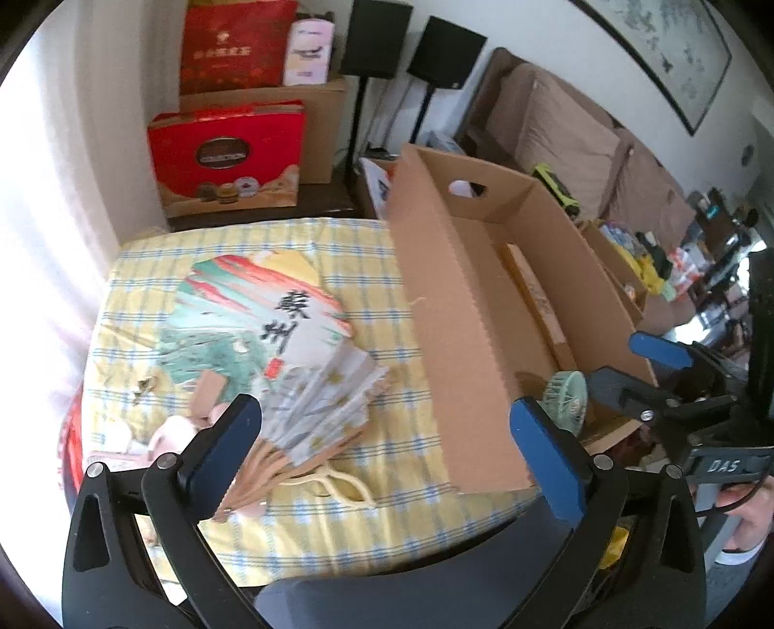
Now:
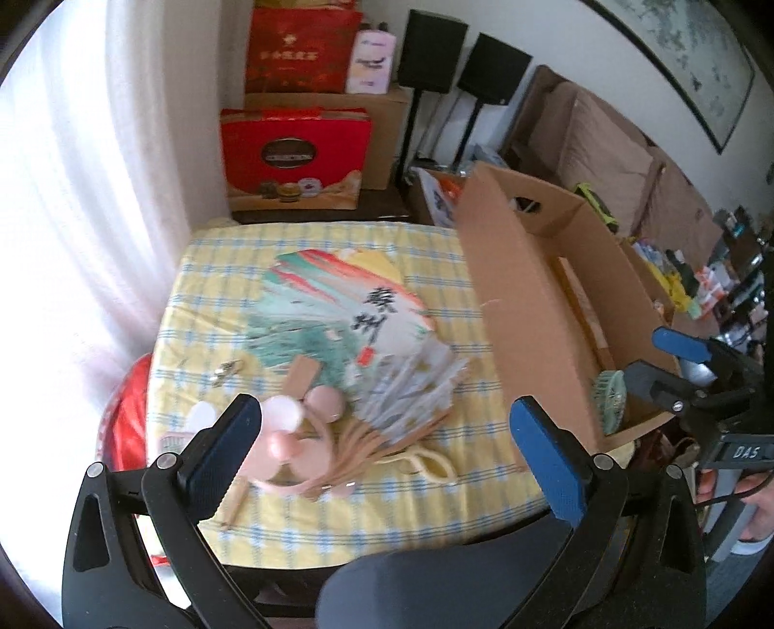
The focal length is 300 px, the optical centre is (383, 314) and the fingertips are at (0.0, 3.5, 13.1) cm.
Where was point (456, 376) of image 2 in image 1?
[372, 388]
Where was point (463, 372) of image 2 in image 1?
[381, 382]
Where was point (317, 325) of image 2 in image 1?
[225, 337]
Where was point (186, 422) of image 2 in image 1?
[110, 441]
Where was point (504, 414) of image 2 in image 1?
[436, 427]
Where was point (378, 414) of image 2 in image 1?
[283, 433]
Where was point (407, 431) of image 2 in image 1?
[312, 452]
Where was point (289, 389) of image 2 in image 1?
[195, 406]
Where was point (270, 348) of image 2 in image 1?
[179, 363]
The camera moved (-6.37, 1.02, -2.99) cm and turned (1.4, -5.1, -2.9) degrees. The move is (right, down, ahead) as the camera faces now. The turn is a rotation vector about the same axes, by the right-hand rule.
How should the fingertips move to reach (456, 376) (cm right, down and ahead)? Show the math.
Match in image 1: (372, 388)
Lens distortion: small
Corrected for the turn = (372, 388) rotated by (-1.4, 5.1, 2.9) degrees = (395, 396)
Parallax in x = 395 - 456 = -61 px
Pixels from centre = 395 - 383 = 12 px
Depth = (focal length * move right - pixels from centre * move ahead) / parallax = (300 * (-6.37) - 12 * (-2.99)) / (-61) = (-1911 - (-35.88)) / (-61) = -1875.12 / (-61) = 30.7 cm
Right of the camera ≈ 7.7 cm
Down from the camera ≈ 6.6 cm
Offset = (right, down, depth) - fingertips = (7.7, 6.6, 30.7) - (0.0, 3.5, 13.1) = (7.7, 3.1, 17.6) cm
Would closing now pinch that exact spot? no
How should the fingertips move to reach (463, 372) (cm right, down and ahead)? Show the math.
Match in image 1: (381, 382)
Lens distortion: small
Corrected for the turn = (381, 382) rotated by (-1.4, 5.1, 2.9) degrees = (404, 390)
Parallax in x = 404 - 463 = -59 px
Pixels from centre = 404 - 383 = 21 px
Depth = (focal length * move right - pixels from centre * move ahead) / parallax = (300 * (-6.37) - 21 * (-2.99)) / (-59) = (-1911 - (-62.79)) / (-59) = -1848.21 / (-59) = 31.3 cm
Right of the camera ≈ 8.6 cm
Down from the camera ≈ 6.3 cm
Offset = (right, down, depth) - fingertips = (8.6, 6.3, 31.3) - (0.0, 3.5, 13.1) = (8.6, 2.8, 18.2) cm
Would closing now pinch that exact spot? no
